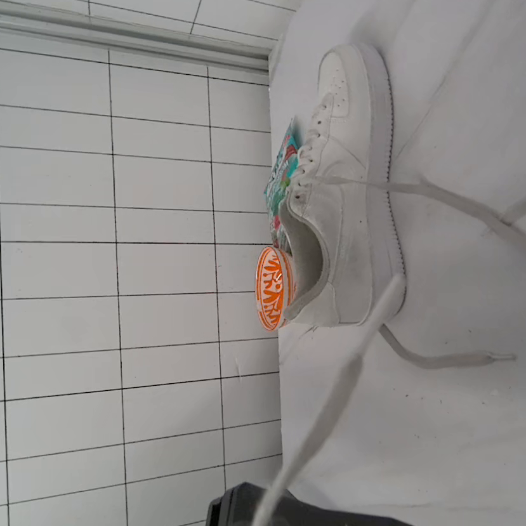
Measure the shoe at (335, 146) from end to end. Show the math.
Physical size ~ 26.7 cm
Edges: (331, 50), (345, 324)
Size in pixels = sqrt((345 - 331)**2 + (324 - 50)**2) = 274 px
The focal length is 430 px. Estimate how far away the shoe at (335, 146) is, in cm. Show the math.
Depth = focal length * physical size / size in pixels = 430 * 26.7 / 274 = 41.9 cm
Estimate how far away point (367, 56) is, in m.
0.433
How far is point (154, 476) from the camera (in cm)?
71.3
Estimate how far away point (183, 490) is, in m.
0.729
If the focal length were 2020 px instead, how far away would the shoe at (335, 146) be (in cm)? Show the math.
Depth = focal length * physical size / size in pixels = 2020 * 26.7 / 274 = 196.8 cm
